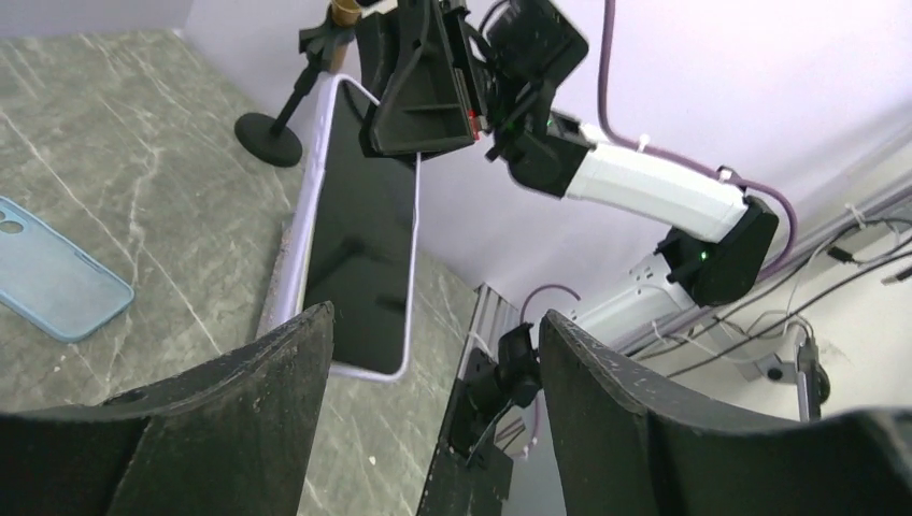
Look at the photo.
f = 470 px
From the jaws, how far left or right is the phone seen at (350, 255) (cm)? Number only. Use signs: + is right.
-4.4
Give me the depth of the phone seen at (350, 255). (in cm) Number only.
21.9
how far sideways is the case seen at (61, 290) from the tool tip
(in cm) Number only. Positive means right.
-34.6
How far should the end effector advance along its axis to be level with the case seen at (61, 290) (cm)? Number only.
15.4
